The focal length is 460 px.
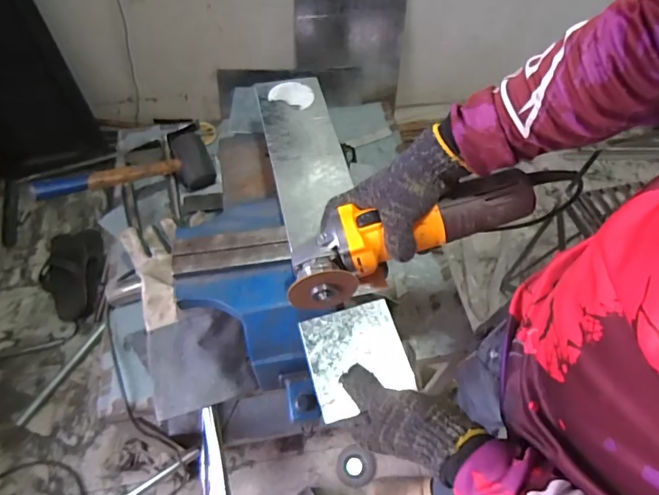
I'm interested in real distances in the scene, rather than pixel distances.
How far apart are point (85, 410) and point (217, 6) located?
1167mm

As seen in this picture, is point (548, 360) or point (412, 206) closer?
point (548, 360)

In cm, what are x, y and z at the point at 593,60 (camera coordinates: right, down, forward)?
(20.9, -14.7, 36.6)

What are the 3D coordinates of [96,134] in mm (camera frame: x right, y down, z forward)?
(-746, -363, 1487)

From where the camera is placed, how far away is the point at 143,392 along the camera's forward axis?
72.3cm

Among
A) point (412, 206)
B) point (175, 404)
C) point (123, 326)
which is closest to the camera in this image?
point (412, 206)

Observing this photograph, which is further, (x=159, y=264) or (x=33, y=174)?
(x=33, y=174)

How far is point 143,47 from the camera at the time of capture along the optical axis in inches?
55.61

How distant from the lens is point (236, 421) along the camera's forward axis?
1.038 m

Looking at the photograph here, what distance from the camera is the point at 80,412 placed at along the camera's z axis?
3.912 ft

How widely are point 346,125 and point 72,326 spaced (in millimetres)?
943

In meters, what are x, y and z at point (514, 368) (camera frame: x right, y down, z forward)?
(0.186, 0.121, 0.467)

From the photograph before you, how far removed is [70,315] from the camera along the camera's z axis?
4.118 ft

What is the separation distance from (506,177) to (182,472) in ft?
3.309

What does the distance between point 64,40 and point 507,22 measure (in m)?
1.399

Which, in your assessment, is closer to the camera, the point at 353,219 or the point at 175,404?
the point at 353,219

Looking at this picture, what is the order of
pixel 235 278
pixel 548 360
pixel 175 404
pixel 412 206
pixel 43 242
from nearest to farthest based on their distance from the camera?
pixel 548 360 → pixel 412 206 → pixel 235 278 → pixel 175 404 → pixel 43 242

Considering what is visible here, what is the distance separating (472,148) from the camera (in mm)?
436

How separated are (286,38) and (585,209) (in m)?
1.002

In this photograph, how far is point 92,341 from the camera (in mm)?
1287

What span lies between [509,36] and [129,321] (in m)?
1.491

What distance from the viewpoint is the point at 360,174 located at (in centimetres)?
95.8

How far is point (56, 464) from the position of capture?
1129mm
